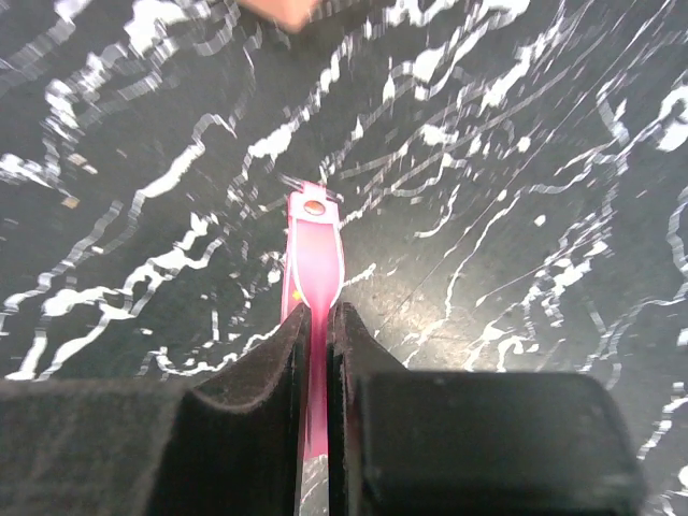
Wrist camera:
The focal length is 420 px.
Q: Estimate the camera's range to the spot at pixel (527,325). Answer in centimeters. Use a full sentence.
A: The z-distance from the camera to the spot at pixel (527,325) is 24.2 centimeters.
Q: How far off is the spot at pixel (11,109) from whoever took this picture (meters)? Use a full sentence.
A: The spot at pixel (11,109) is at a depth of 0.276 meters.
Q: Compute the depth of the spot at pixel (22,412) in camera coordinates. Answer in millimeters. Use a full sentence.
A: In this image, the depth of the spot at pixel (22,412) is roughly 32 millimeters.
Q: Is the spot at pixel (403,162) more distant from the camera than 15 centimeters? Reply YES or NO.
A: YES
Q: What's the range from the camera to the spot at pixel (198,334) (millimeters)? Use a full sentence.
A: The distance between the lens and the spot at pixel (198,334) is 248 millimeters.
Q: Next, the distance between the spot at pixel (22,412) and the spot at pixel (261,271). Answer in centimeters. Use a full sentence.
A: Measured point to point, the spot at pixel (22,412) and the spot at pixel (261,271) are 22.2 centimeters apart.
